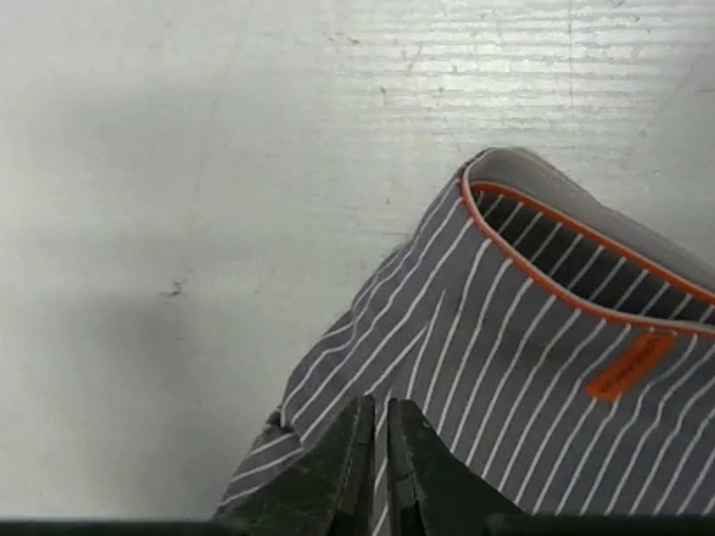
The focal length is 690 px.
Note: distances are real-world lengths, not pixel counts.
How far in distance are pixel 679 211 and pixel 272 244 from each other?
12.7 cm

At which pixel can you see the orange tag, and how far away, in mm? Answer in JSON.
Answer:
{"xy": [631, 365], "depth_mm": 178}

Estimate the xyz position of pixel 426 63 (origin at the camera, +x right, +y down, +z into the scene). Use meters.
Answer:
(0.020, -0.058, 0.200)

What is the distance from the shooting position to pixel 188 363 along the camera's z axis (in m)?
0.266

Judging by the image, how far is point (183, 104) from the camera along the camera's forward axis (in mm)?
239

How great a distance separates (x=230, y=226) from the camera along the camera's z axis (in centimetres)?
24.3

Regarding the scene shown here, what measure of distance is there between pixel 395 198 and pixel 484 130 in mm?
34

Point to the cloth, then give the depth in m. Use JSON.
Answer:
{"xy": [596, 335], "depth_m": 0.177}

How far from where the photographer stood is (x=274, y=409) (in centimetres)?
25.2

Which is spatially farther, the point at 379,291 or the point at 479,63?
the point at 379,291

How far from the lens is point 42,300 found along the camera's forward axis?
0.293 metres

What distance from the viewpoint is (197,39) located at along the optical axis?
9.11 inches

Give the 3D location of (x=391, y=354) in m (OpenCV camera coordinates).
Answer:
(0.011, 0.027, 0.214)

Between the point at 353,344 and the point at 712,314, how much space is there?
0.107 metres

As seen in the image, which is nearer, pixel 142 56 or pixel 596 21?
pixel 596 21

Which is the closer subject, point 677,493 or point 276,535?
point 276,535

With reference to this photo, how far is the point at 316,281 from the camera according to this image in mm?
233

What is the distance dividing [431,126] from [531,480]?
109 mm

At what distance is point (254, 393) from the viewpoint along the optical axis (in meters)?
0.256
